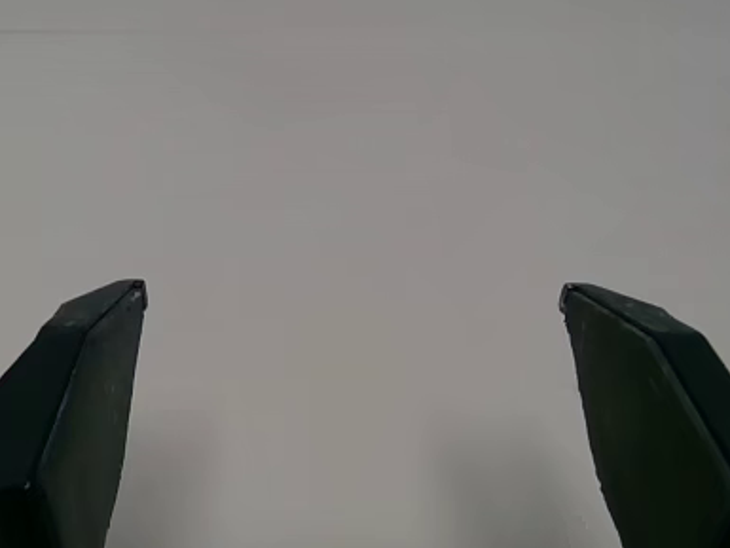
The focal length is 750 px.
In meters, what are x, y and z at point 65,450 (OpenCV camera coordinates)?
(-0.033, 0.020, 0.082)

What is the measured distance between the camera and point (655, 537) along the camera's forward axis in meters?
0.096

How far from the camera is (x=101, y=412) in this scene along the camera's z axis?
9.8 centimetres

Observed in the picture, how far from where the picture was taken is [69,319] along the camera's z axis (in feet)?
0.324

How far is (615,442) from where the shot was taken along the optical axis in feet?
0.351

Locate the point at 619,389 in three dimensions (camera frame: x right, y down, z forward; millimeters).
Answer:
(34, 16, 107)

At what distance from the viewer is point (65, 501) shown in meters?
0.080

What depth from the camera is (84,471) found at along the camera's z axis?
8.8cm

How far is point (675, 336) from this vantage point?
0.100 m

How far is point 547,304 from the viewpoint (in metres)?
0.222

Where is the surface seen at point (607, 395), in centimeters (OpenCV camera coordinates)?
(3.4, 1.7, 11.0)

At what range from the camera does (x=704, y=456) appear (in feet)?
0.281

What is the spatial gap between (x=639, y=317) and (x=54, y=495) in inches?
3.04
